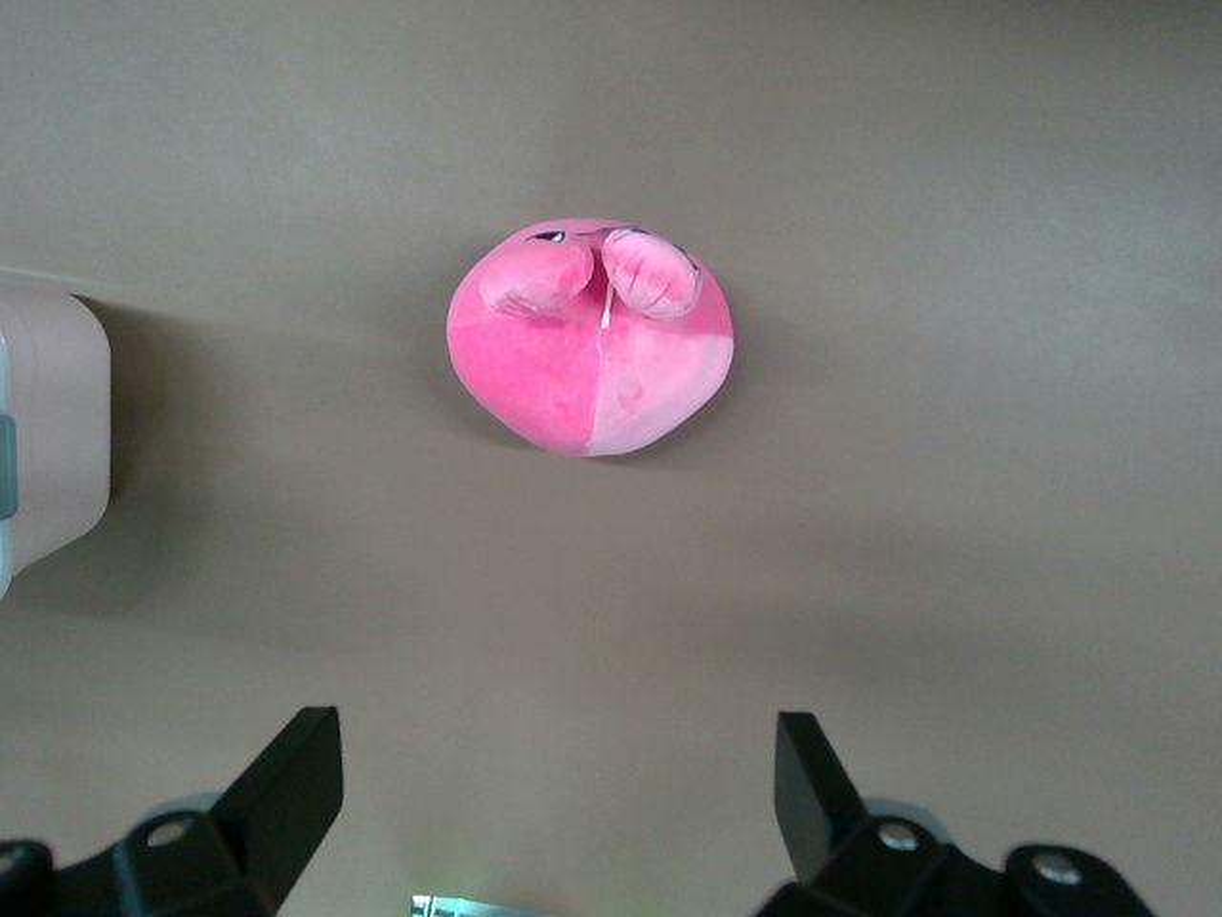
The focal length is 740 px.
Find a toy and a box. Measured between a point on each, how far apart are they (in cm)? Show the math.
Toy: pixel (592, 342), depth ≈ 41.5 cm
Box: pixel (48, 440), depth ≈ 48.5 cm
Offset in the image plane ≈ 36.7 cm
Depth offset = 48.5 - 41.5 = 7.0 cm
Distance = √(offset in the image plane² + depth offset²) = √(36.7² + 7.0²) = 37.4 cm
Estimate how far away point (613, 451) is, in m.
0.490
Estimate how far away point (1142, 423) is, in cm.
57.2
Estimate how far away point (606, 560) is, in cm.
59.9
